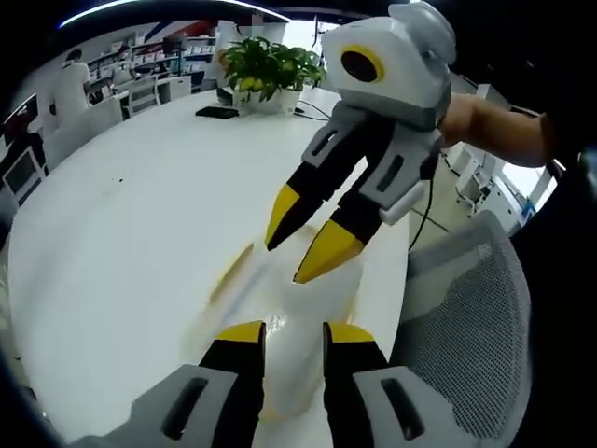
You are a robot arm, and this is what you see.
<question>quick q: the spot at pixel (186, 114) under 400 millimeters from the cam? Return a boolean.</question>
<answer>false</answer>
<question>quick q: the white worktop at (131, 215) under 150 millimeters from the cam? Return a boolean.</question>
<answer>false</answer>
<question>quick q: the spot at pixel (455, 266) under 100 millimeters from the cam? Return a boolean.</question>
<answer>false</answer>
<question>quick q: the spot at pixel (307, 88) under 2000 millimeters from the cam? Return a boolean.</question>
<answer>true</answer>
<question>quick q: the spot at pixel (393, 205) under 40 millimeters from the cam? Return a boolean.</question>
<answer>false</answer>
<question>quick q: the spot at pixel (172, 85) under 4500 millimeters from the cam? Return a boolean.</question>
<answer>true</answer>
